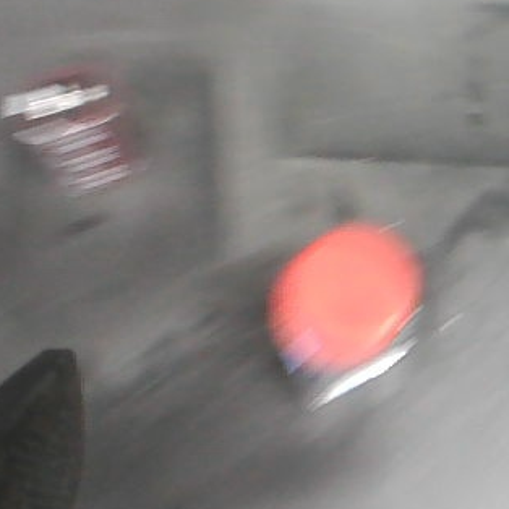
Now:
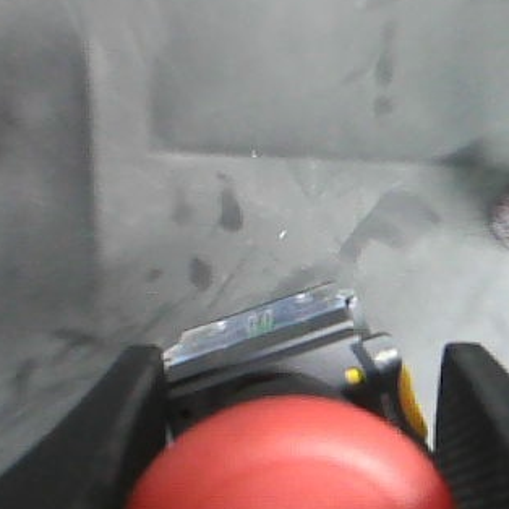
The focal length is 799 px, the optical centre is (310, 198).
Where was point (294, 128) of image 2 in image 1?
[397, 138]
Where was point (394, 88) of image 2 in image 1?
[485, 105]
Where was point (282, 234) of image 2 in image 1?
[390, 226]
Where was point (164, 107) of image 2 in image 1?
[284, 121]
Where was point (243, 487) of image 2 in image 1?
moved
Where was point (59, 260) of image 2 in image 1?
[194, 246]
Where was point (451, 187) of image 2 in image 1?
out of view
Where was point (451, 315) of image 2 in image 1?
out of view
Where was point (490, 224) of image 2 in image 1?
out of view
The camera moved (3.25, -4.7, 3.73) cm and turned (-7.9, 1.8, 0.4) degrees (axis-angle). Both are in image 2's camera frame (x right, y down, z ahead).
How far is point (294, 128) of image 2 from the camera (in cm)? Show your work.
Same point in image 1: (397, 138)
Lens distortion: small
With the camera's turn undone = (397, 138) rotated by (7.9, -1.8, -0.4) degrees = (372, 25)
Parallax in y = 25 - 128 = -103 px
Pixels from centre = 25 - 198 = -173 px
Depth = (focal length * move down - pixels from centre * move ahead) / parallax = (799 * (-4.7) - (-173) * 3.73) / (-103) = (-3755.3 - (-645.29)) / (-103) = -3110.01 / (-103) = 30.2 cm
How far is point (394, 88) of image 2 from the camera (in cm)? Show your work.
Same point in image 1: (485, 105)
Lens distortion: small
With the camera's turn undone = (485, 105) rotated by (7.9, -1.8, -0.4) degrees = (462, -9)
Parallax in y = -9 - 88 = -97 px
Pixels from centre = -9 - 198 = -207 px
Depth = (focal length * move down - pixels from centre * move ahead) / parallax = (799 * (-4.7) - (-207) * 3.73) / (-97) = (-3755.3 - (-772.11)) / (-97) = -2983.19 / (-97) = 30.8 cm
